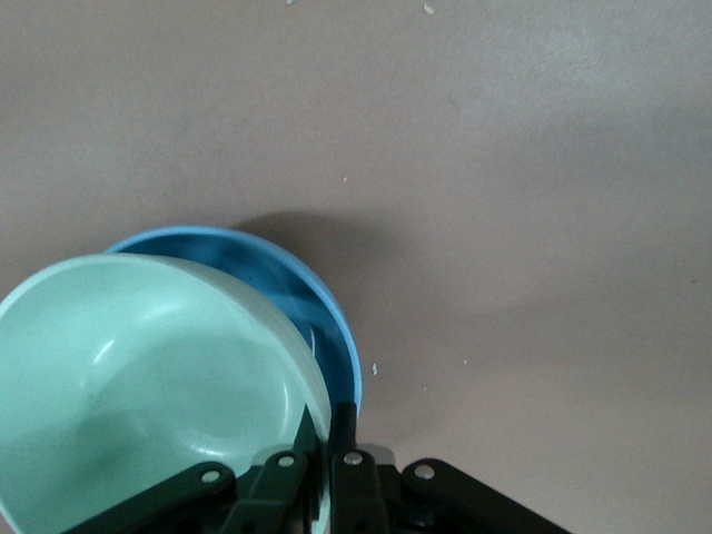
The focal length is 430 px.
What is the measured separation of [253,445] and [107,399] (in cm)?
6.5

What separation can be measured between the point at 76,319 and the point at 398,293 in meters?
0.138

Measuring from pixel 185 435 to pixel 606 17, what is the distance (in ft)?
0.829

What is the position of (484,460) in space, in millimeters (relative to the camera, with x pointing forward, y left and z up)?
(230, -68, -103)

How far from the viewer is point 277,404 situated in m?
0.188

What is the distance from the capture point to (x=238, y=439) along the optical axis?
0.639 feet

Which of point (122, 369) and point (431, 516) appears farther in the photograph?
point (122, 369)

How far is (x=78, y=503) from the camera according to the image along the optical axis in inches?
6.55

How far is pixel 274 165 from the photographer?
7.87 inches

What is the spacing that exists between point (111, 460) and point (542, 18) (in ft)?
0.840

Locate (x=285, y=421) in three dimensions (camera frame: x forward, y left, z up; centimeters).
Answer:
(18.8, 3.2, -6.7)

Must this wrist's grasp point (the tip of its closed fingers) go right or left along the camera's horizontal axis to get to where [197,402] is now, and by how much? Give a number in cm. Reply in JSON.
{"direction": "left", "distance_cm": 6.2}

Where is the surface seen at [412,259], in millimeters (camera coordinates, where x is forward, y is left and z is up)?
(208, -26, 4)

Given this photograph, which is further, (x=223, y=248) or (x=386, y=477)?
(x=223, y=248)

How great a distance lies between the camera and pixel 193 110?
0.643ft

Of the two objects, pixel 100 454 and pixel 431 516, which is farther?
pixel 100 454

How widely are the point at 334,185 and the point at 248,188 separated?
41 mm

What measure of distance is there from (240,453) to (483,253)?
14.5 centimetres

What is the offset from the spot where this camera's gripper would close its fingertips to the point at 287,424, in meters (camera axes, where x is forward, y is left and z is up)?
(0.024, 0.020, -0.008)

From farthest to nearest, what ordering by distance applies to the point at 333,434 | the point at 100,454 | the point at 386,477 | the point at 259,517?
the point at 100,454
the point at 333,434
the point at 386,477
the point at 259,517

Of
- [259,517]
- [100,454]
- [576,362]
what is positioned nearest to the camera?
[259,517]

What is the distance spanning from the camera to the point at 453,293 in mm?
210

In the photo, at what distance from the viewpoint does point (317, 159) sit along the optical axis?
0.650ft

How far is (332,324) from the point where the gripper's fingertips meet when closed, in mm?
55

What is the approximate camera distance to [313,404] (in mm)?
138

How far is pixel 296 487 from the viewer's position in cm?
10.5

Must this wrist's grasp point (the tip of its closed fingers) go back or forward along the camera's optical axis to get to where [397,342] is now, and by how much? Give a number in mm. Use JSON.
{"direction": "forward", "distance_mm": 54}
